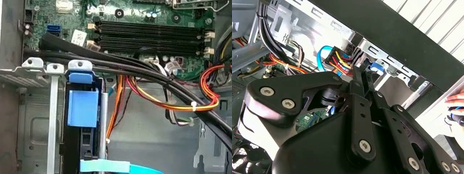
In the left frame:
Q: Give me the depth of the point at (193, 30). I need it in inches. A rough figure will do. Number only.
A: 13
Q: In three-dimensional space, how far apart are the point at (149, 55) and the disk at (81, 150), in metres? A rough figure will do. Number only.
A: 0.19
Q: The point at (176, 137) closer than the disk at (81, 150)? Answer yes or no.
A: No.
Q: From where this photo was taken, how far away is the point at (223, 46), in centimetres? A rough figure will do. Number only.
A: 34
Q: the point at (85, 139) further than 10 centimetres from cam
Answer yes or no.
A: Yes.
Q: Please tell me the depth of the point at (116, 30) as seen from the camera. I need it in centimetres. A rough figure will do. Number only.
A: 33
